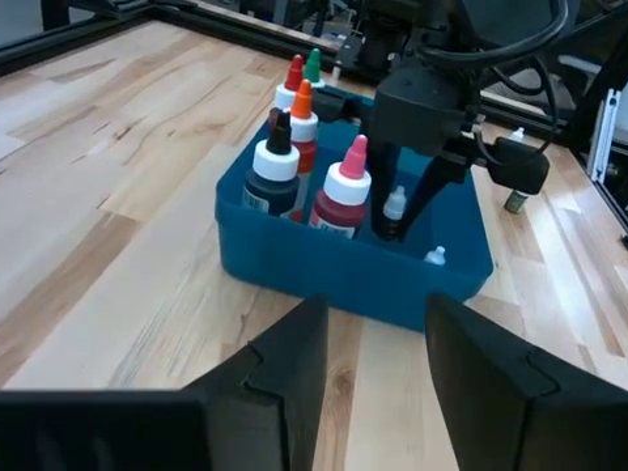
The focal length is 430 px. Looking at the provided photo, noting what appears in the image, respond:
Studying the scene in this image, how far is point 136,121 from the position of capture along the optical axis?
0.448m

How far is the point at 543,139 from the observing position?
70.8 cm

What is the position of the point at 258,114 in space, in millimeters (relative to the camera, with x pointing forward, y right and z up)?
(525, -67, 148)

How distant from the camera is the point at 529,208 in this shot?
496mm

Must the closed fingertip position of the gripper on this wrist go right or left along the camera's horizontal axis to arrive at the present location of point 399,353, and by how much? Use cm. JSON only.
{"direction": "right", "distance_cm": 4.2}

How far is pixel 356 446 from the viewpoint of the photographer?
0.231 m

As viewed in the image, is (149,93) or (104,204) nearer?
(104,204)

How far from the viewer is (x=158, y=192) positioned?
0.365 meters

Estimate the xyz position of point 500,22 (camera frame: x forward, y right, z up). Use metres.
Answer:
(0.213, 0.097, 0.110)

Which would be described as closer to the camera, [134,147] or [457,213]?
[457,213]

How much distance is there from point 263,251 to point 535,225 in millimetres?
342

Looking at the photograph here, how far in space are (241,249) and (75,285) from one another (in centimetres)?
10.5

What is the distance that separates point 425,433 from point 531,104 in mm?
730

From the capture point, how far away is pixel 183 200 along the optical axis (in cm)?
36.4

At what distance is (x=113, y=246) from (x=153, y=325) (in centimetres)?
7.7

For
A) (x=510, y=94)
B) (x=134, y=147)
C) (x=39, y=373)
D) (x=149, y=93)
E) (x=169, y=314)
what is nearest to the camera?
(x=39, y=373)

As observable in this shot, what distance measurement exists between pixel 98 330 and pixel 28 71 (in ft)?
1.223

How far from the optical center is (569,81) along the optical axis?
679 mm

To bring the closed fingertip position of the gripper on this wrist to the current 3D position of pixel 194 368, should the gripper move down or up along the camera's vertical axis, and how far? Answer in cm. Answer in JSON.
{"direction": "down", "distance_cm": 5.7}

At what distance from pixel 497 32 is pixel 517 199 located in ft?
0.964

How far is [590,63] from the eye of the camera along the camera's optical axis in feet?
2.112

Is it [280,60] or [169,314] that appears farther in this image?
[280,60]

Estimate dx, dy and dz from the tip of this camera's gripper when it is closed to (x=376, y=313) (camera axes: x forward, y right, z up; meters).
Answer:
(0.193, 0.028, -0.036)

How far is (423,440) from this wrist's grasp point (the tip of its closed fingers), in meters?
0.173

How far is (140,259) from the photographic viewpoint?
0.303 m

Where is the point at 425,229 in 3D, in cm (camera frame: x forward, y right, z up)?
(41.1, 11.0, 0.6)

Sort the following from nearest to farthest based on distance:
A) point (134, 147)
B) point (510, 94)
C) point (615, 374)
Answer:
point (615, 374) < point (134, 147) < point (510, 94)
